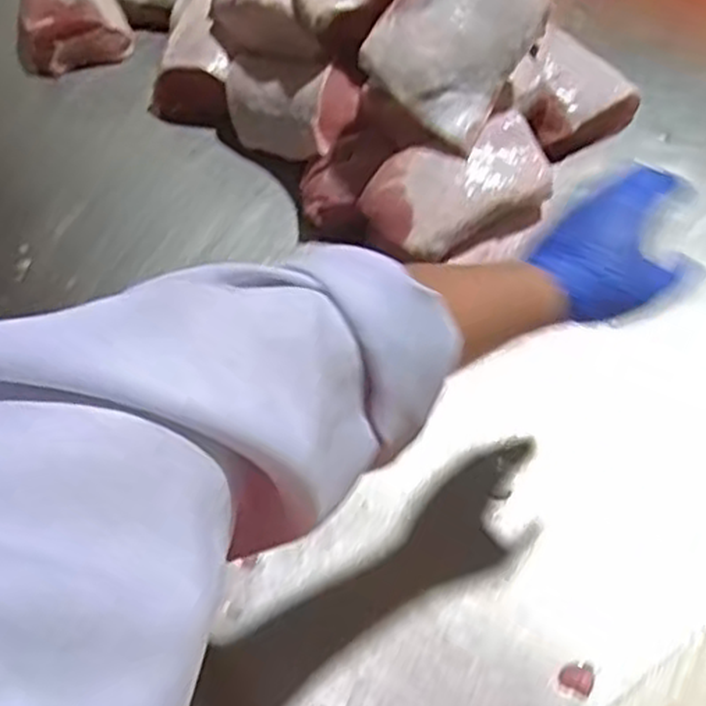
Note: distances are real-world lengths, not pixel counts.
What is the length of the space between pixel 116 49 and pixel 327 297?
2.541ft

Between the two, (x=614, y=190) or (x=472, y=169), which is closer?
(x=614, y=190)

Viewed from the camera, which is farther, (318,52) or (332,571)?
(318,52)

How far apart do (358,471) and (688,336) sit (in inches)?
20.88

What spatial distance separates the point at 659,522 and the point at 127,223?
62.1 centimetres

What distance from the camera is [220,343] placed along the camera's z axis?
1.031ft

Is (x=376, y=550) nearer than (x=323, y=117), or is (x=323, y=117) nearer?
(x=376, y=550)

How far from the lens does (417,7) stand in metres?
0.742

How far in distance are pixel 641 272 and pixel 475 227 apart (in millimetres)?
269

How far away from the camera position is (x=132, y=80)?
3.314 feet

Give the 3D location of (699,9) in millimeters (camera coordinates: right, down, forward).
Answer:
(475, -471, 1099)

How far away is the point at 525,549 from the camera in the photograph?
692 mm

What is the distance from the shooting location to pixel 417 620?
661mm

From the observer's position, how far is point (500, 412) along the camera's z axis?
739 millimetres

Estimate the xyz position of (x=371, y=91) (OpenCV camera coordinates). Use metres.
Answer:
(0.019, -0.273, 0.852)

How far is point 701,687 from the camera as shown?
18.04 inches

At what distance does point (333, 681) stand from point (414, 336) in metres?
0.378

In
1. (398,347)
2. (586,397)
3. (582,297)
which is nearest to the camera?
(398,347)

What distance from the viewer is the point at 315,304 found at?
37.1 cm

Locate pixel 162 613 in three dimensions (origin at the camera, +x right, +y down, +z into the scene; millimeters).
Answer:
(-55, 76, 239)

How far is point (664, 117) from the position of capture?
944 millimetres

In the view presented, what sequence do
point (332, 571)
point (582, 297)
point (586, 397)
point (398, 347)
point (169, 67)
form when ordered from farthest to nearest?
1. point (169, 67)
2. point (586, 397)
3. point (332, 571)
4. point (582, 297)
5. point (398, 347)

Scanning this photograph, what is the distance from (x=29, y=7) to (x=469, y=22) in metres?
0.592
